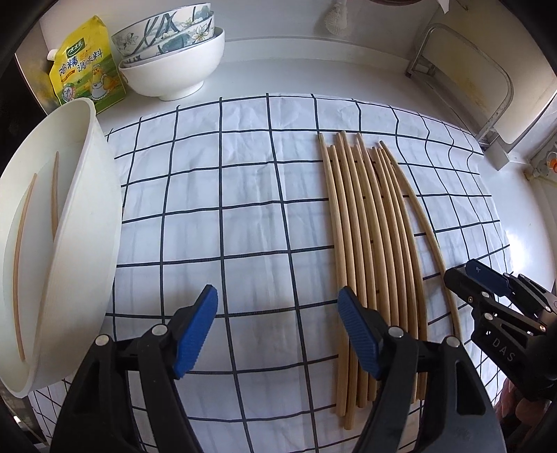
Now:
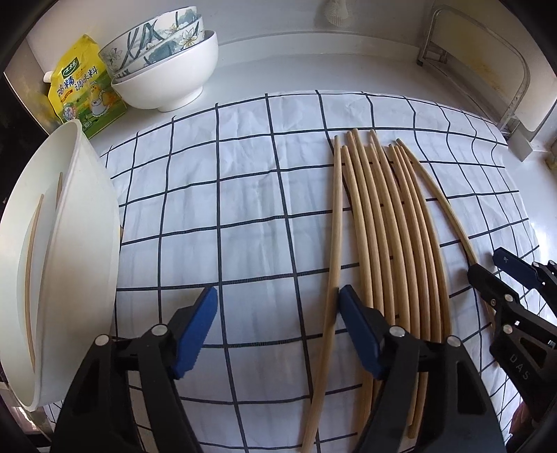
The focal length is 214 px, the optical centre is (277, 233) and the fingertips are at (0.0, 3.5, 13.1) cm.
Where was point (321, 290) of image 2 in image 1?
[312, 265]
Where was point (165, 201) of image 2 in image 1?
[168, 183]
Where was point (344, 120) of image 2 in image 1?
[334, 123]
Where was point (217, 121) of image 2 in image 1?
[221, 113]
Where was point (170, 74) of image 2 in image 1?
[179, 65]
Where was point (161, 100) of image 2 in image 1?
[165, 89]
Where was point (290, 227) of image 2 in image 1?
[285, 211]
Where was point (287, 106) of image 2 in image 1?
[285, 106]
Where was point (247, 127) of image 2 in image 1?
[248, 121]
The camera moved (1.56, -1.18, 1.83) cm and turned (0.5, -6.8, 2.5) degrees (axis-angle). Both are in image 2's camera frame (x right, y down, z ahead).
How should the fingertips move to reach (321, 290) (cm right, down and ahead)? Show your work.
Match in image 1: (312, 265)
Lens distortion: small
Corrected for the turn = (312, 265) rotated by (-0.5, 6.8, -2.5) degrees = (340, 266)
Disparity in y = 266 - 290 = -24 px
Pixels from centre = 266 - 233 = 33 px
Depth = (focal length × move down - pixels from centre × move ahead) / disparity = (214 × (-1.18) - 33 × 1.83) / (-24) = (-252.52 - 60.39) / (-24) = -312.91 / (-24) = 13.0 cm
Right of the camera ≈ 2.8 cm
Down from the camera ≈ 3.6 cm
Offset = (right, down, depth) - fingertips = (2.8, 3.6, 13.0) - (0.0, 3.5, 13.1) = (2.8, 0.1, -0.1) cm
Between the fingers? maybe
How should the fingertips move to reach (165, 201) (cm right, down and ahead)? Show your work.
Match in image 1: (168, 183)
Lens distortion: significant, but it mostly cancels in the depth
Corrected for the turn = (168, 183) rotated by (-0.5, 6.8, -2.5) degrees = (197, 191)
Disparity in x = 197 - 165 = 32 px
Pixels from centre = 197 - 277 = -80 px
Depth = (focal length × move right - pixels from centre × move ahead) / disparity = (214 × 1.56 - (-80) × 1.83) / 32 = (333.84 - (-146.4)) / 32 = 480.24 / 32 = 15.0 cm
Right of the camera ≈ -8.8 cm
Down from the camera ≈ -2.5 cm
Offset = (right, down, depth) - fingertips = (-8.8, -2.5, 15.0) - (0.0, 3.5, 13.1) = (-8.8, -6.0, 1.9) cm
Between the fingers? no
